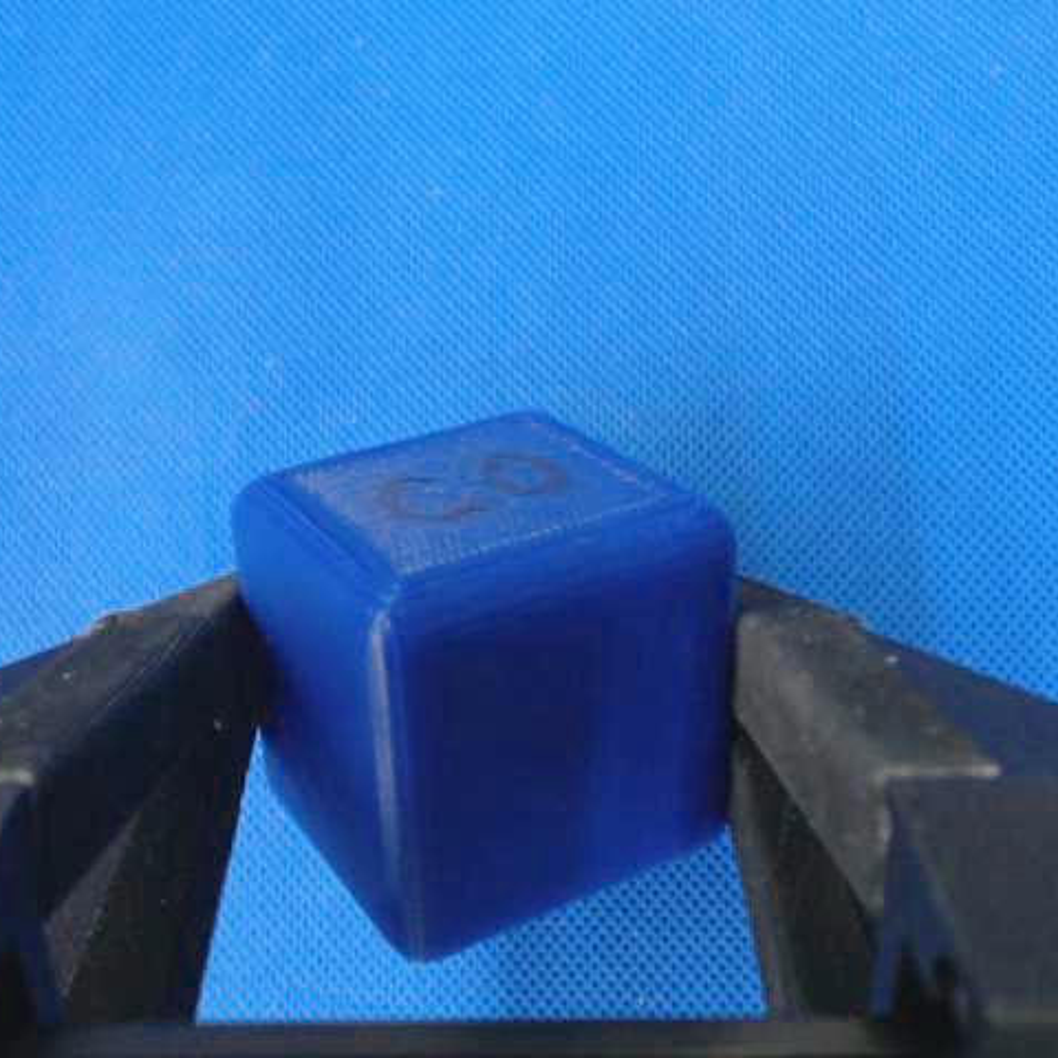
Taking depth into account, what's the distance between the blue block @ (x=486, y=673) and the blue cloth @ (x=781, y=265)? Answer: 10 cm
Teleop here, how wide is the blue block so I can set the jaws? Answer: 5 cm
